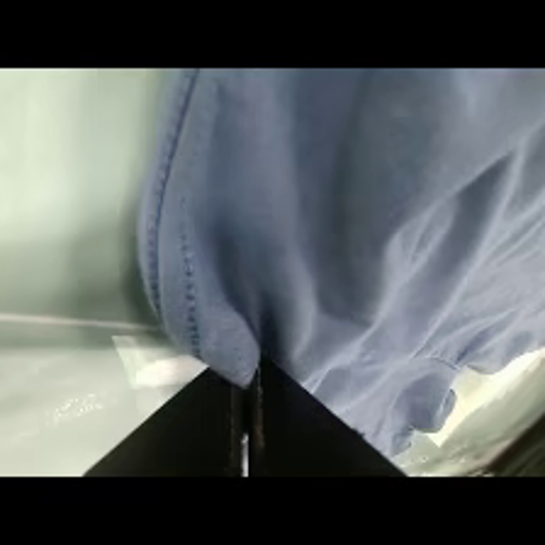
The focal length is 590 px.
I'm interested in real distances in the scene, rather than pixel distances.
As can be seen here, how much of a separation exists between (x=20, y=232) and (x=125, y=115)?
27mm

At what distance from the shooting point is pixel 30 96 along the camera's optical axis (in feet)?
0.280

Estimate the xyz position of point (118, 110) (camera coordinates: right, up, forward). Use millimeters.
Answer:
(-22, 28, 94)

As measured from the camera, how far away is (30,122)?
0.088 meters

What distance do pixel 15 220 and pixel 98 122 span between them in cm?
2.2

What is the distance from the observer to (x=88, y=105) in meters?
0.091

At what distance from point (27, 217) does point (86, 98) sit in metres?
0.023

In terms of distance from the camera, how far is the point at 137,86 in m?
0.093

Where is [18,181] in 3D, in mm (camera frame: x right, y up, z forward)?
(-38, 16, 93)

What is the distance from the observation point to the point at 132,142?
0.325 feet

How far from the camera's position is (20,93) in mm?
84

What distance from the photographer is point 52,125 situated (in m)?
0.090

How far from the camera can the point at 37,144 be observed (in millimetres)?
91

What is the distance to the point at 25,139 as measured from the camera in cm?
8.9

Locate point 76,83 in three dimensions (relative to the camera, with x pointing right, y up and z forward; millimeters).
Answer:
(-27, 30, 88)
